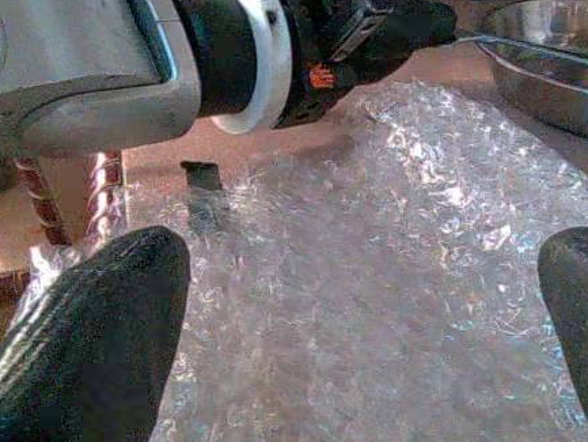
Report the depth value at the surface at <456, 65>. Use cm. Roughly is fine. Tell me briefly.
Looks like 33 cm.
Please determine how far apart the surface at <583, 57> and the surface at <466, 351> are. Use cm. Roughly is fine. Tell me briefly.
It comes to 26 cm.
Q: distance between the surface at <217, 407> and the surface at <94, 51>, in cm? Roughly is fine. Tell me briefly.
It comes to 12 cm.
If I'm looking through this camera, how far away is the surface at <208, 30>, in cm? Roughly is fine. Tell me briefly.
The camera is 20 cm from the surface at <208, 30>.
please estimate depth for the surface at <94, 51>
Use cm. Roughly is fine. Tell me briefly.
Roughly 18 cm.
